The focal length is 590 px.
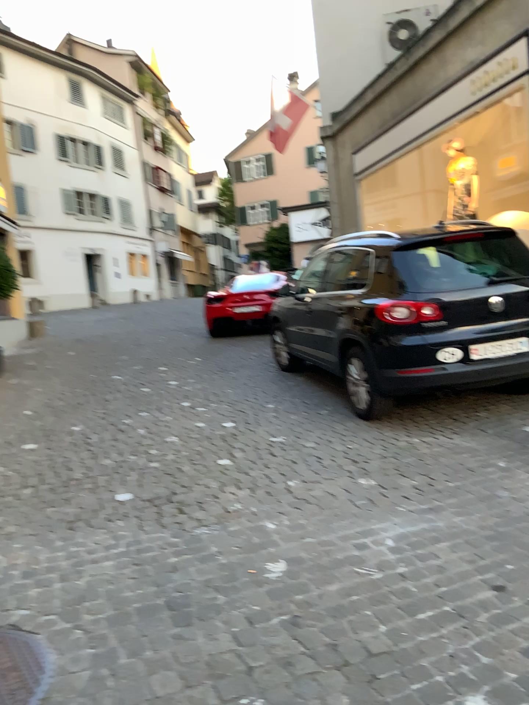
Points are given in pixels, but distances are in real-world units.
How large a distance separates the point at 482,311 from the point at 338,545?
8.57ft

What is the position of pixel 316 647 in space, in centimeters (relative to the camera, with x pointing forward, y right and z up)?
(212, 19, -110)

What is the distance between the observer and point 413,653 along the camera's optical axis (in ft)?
6.80

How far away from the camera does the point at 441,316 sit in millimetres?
4652

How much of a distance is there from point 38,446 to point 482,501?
3526mm

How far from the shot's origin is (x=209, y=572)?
2.68 meters

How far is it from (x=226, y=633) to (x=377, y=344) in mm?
3019

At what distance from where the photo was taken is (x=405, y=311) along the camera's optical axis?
4.75 metres

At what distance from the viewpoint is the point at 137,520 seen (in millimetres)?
3309

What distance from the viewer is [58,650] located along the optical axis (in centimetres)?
218

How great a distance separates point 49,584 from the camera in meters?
2.65

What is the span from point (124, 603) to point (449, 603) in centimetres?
134

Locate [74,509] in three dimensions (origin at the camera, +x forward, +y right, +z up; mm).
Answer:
(3521, -1134, -989)

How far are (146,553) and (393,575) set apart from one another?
119 cm

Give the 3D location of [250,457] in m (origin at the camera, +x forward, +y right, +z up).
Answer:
(4.41, -0.09, -0.84)

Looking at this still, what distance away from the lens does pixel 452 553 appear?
9.07 feet

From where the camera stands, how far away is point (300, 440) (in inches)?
187

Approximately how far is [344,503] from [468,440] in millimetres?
1477
